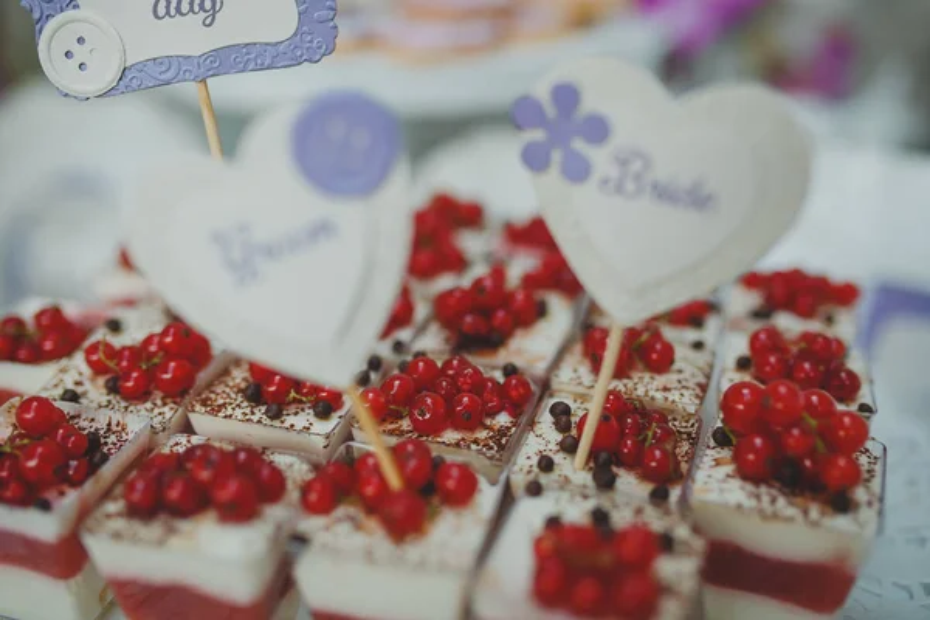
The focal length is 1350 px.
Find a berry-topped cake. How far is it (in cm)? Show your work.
Location: (614, 450)
Edge pixels: (520, 450), (695, 448)
Size in pixels = sqrt((695 - 520)**2 + (450 - 448)**2) = 175 px
Physical size ~ 4.6 cm
Distance = focal length * physical size / size in pixels = 1350 * 4.6 / 175 = 35.5 cm
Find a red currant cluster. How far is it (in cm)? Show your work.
Location: (380, 495)
Edge pixels: (303, 493), (476, 482)
Size in pixels = sqrt((476 - 303)**2 + (493 - 482)**2) = 173 px
Physical size ~ 4.3 cm
Distance = focal length * physical size / size in pixels = 1350 * 4.3 / 173 = 33.6 cm
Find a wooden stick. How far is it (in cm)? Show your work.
Location: (600, 394)
Edge pixels: (578, 468), (619, 326)
Size in pixels = sqrt((619 - 578)**2 + (468 - 326)**2) = 148 px
Physical size ~ 3.8 cm
Distance = focal length * physical size / size in pixels = 1350 * 3.8 / 148 = 34.7 cm
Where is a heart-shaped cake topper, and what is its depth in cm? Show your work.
Location: (657, 180)
Edge pixels: (524, 149), (797, 211)
Size in pixels = sqrt((797 - 524)**2 + (211 - 149)**2) = 280 px
Physical size ~ 6.7 cm
Distance = focal length * physical size / size in pixels = 1350 * 6.7 / 280 = 32.3 cm
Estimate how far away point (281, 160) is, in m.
0.31
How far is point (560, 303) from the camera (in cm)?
44.4
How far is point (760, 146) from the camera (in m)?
0.32
